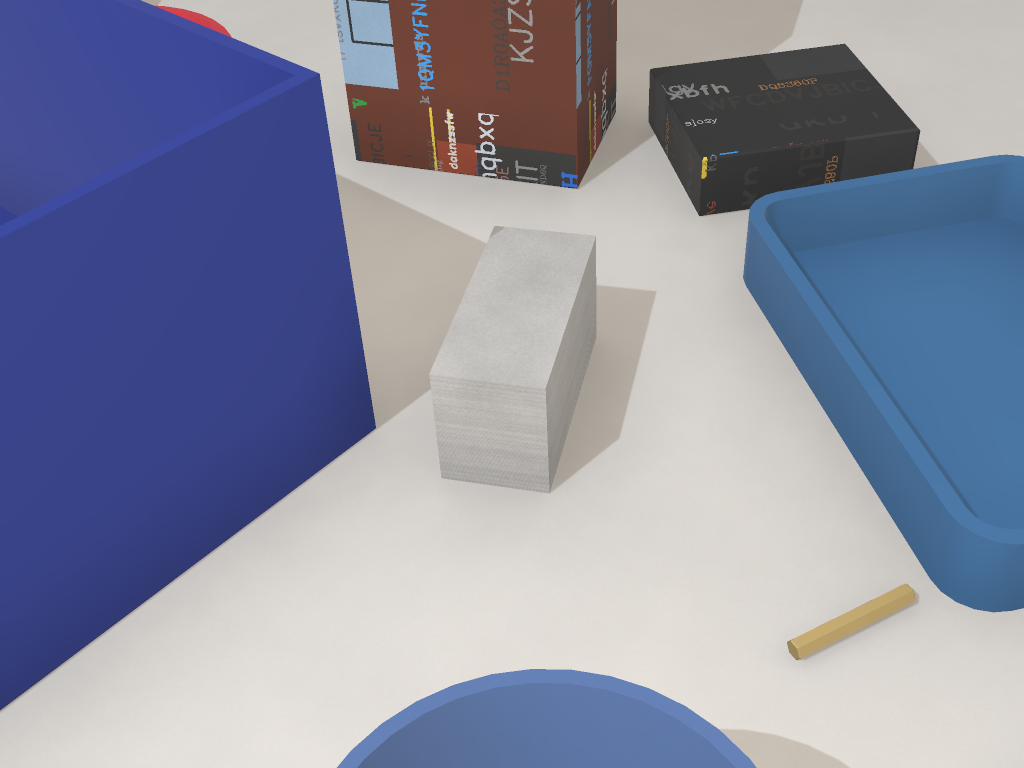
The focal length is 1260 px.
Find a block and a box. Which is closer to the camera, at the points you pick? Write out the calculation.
Block: pixel (516, 359), depth ≈ 34.8 cm
Box: pixel (776, 125), depth ≈ 46.7 cm
Compare the depths: 34.8 < 46.7
Closer: block
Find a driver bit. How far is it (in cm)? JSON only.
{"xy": [851, 621], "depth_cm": 31.9}
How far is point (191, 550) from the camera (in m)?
0.347
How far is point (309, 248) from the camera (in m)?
0.333
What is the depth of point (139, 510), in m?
0.325
